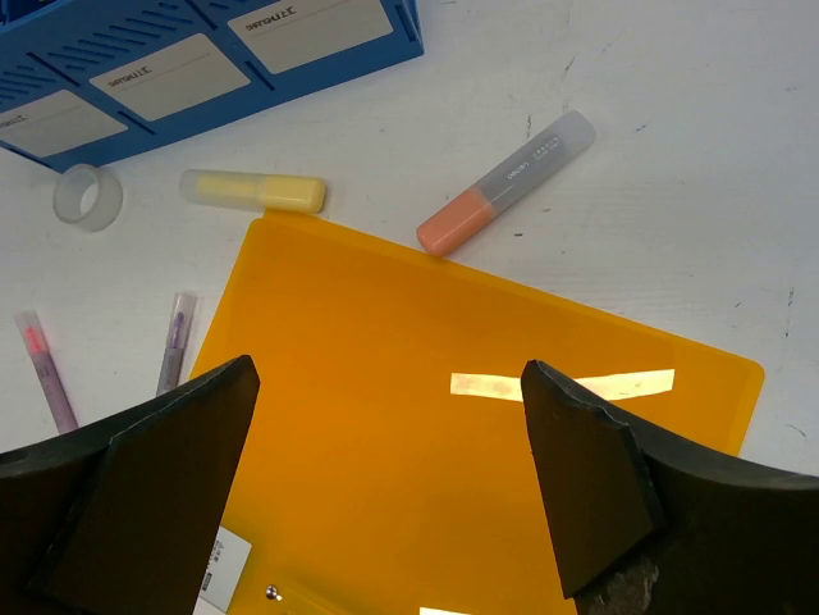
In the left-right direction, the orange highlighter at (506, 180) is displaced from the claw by 6.1 centimetres right.
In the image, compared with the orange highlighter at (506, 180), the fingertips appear lower.
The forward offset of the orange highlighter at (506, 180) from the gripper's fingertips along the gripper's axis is 16.3 centimetres.
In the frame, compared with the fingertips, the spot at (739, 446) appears lower.
